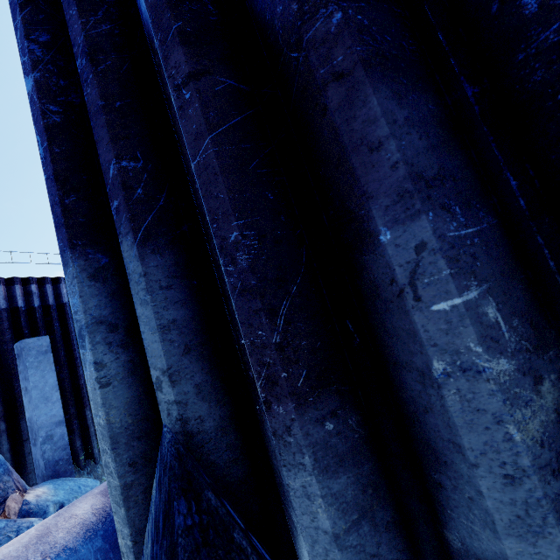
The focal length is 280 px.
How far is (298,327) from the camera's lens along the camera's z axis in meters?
0.87

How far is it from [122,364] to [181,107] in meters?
1.16

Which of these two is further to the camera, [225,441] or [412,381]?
[225,441]

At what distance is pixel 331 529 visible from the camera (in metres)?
0.77

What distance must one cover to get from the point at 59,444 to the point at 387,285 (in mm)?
10368

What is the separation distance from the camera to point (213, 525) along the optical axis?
799 mm

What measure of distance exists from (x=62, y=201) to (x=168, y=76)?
90 cm

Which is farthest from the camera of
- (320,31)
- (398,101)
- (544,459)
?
(320,31)

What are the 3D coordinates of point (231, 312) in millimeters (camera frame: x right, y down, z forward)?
(-175, 118, 1007)

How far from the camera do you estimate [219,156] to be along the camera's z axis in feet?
3.11

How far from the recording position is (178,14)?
104 centimetres

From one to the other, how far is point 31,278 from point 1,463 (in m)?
8.43

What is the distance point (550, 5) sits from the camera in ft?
1.86

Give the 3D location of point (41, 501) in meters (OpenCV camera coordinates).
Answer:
(-4.30, 4.00, 5.05)

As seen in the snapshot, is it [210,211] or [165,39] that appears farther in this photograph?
[165,39]

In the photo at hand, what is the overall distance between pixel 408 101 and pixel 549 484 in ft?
2.96

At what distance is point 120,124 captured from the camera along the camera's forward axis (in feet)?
4.13

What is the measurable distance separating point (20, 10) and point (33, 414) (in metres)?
9.30

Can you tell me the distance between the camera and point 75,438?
1090 centimetres

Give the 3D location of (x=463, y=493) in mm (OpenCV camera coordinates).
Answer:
(428, 497, 653)

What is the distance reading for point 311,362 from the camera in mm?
858

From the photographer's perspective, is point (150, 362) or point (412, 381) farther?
point (150, 362)

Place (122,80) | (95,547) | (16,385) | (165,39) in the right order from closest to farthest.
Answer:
(165,39) < (122,80) < (95,547) < (16,385)
